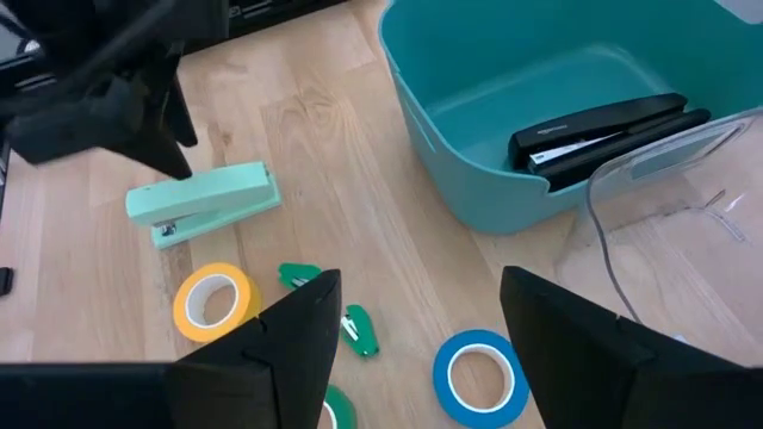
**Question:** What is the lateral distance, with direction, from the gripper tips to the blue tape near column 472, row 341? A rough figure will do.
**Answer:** 5 cm right

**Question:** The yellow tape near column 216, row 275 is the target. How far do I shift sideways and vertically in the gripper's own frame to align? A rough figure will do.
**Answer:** 14 cm left, then 10 cm down

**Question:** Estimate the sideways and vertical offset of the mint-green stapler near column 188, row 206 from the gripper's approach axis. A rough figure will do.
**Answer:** 17 cm left, then 5 cm down

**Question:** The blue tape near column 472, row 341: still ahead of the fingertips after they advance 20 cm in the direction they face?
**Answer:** nope

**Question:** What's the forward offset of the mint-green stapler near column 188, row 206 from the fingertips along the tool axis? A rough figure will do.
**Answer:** 21 cm

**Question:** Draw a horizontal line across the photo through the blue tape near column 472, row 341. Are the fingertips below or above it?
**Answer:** above

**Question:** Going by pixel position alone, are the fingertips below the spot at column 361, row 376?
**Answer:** nope

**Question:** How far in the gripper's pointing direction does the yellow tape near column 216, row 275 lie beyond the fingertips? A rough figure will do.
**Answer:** 17 cm

